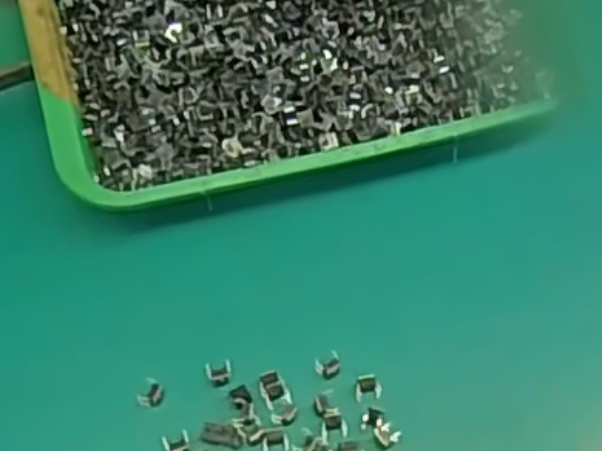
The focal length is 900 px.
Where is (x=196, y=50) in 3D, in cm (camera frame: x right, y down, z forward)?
(-3.9, -6.6, 34.7)

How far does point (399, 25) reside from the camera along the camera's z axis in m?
0.362

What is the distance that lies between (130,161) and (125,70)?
3.7 cm

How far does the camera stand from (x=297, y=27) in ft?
1.166

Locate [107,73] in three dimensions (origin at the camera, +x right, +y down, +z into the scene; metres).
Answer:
(-0.074, -0.057, 0.349)

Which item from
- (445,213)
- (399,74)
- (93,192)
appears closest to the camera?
(93,192)

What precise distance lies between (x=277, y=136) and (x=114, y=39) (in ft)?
0.246

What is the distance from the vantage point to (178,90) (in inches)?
13.51

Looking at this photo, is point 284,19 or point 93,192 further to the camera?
point 284,19

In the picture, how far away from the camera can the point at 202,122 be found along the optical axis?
33.9cm

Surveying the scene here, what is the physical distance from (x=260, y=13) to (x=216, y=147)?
0.192 feet

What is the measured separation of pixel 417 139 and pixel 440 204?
70.9 cm

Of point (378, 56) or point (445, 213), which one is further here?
point (445, 213)

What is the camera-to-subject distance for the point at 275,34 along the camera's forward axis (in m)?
0.351

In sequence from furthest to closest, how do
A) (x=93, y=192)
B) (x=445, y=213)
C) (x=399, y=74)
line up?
(x=445, y=213) → (x=399, y=74) → (x=93, y=192)

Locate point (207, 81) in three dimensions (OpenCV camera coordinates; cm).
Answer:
(-3.5, -5.4, 34.3)

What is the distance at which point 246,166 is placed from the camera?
32.9cm

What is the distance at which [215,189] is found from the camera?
32.1cm

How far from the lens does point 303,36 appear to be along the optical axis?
353 mm

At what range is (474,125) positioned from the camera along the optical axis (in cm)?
34.3

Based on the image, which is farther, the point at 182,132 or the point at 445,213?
the point at 445,213

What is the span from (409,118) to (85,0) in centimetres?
13.7
